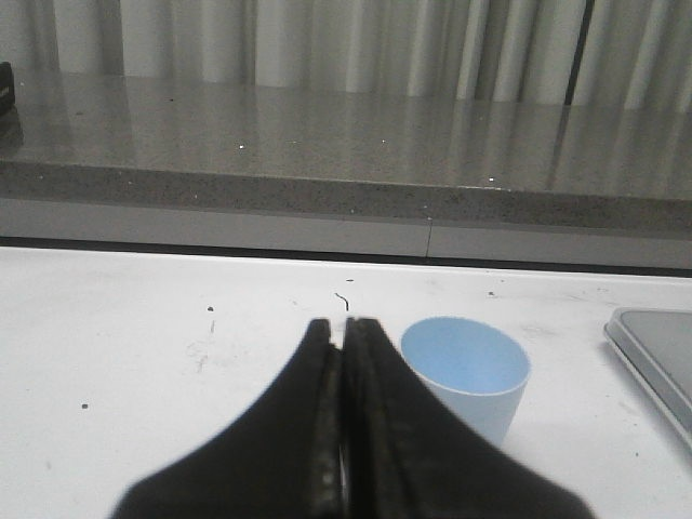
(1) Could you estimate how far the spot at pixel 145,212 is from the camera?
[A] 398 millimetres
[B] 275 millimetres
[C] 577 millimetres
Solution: C
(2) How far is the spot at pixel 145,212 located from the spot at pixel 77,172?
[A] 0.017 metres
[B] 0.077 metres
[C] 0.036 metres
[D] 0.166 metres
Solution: B
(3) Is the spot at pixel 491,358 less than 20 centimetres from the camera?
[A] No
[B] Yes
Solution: A
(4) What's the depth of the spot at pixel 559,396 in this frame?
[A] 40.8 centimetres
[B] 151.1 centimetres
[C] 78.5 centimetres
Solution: A
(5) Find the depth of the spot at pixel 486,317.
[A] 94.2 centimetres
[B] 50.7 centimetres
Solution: B
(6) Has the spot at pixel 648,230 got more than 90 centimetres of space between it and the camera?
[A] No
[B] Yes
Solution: A
